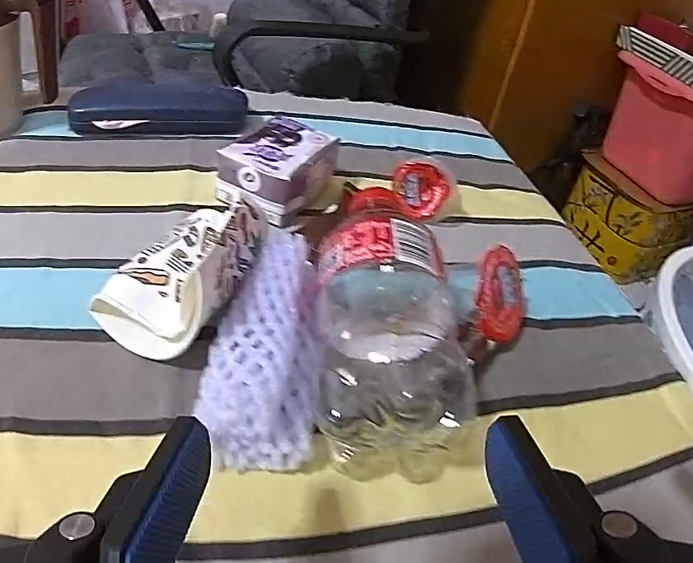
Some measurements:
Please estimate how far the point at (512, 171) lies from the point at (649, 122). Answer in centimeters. 46.0 cm
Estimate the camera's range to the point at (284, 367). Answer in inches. 7.1 in
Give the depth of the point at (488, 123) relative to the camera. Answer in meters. 0.721 m
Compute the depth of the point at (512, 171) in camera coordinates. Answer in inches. 16.8 in
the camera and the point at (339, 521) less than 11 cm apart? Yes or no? no
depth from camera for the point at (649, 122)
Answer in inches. 27.0 in
